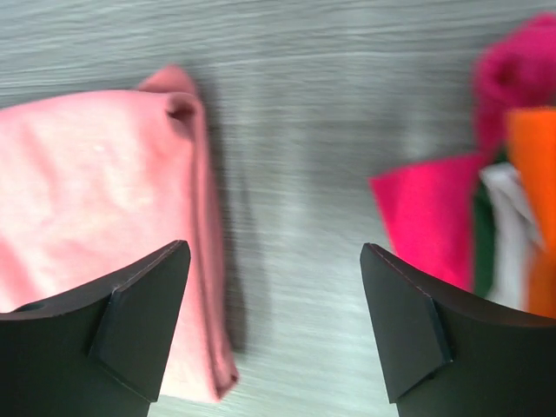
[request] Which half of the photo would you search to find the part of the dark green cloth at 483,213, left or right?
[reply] Right.
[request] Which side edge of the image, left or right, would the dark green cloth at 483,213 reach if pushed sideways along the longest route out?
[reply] Left.
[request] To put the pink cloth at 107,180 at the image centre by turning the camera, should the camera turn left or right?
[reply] Left.
